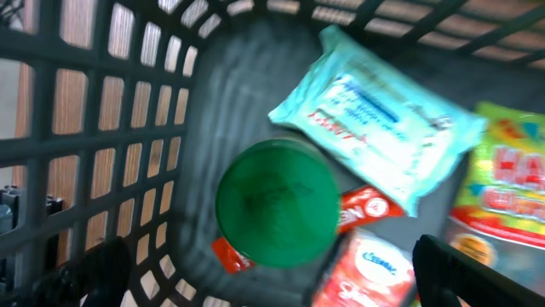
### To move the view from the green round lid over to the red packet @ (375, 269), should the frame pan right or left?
right

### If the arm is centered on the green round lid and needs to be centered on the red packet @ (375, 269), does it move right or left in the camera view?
right

